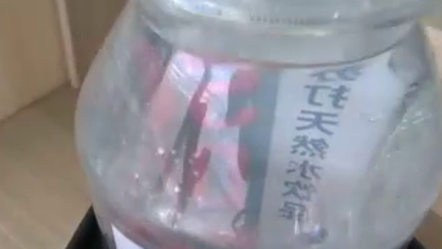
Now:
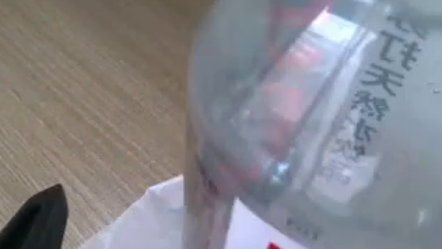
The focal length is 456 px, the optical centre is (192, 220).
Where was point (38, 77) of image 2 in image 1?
[73, 185]
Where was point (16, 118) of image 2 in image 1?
[66, 208]
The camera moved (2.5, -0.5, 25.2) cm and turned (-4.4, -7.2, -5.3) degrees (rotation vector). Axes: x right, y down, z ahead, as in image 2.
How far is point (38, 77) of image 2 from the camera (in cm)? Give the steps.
In image 1: (73, 185)
Lens distortion: small
Without the rotation = (73, 185) rotated by (4.4, 7.2, 5.3) degrees = (137, 143)
Parallax in x = 137 - 38 = 99 px
Pixels from centre = 137 - 192 = -55 px
Depth = (focal length · move right - pixels from centre · move ahead) / parallax = (456 · 2.5 - (-55) · 25.2) / 99 = (1140 - (-1386)) / 99 = 2526 / 99 = 25.5 cm
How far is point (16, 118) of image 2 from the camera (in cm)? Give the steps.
In image 1: (66, 208)
Lens distortion: small
Without the rotation = (66, 208) rotated by (4.4, 7.2, 5.3) degrees = (129, 165)
Parallax in x = 129 - 16 = 113 px
Pixels from centre = 129 - 192 = -63 px
Depth = (focal length · move right - pixels from centre · move ahead) / parallax = (456 · 2.5 - (-63) · 25.2) / 113 = (1140 - (-1587.6)) / 113 = 2727.6 / 113 = 24.1 cm
